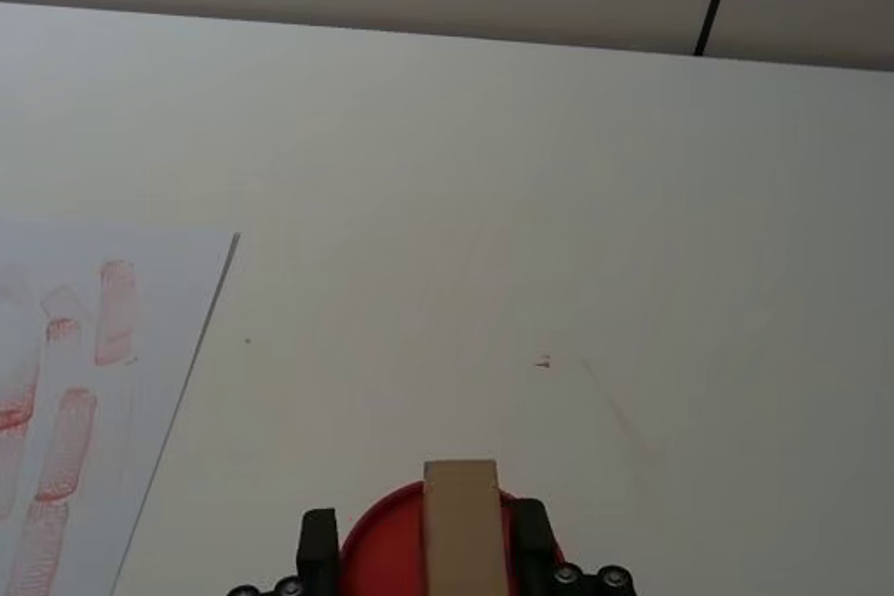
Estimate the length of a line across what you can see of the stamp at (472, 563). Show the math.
Actual span ≈ 1.8 cm
Opposite edges: (426, 567), (506, 561)
Apparent span = √((506 - 426)² + (567 - 561)²) = 80 px
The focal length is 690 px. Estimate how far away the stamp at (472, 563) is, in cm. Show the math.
Depth = focal length × actual span / apparent span = 690 × 1.8 / 80 = 15.5 cm
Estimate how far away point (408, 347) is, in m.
0.240
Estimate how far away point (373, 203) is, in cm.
27.9
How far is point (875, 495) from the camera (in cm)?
20.3
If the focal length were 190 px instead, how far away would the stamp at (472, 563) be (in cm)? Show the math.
Depth = focal length × actual span / apparent span = 190 × 1.8 / 80 = 4.3 cm
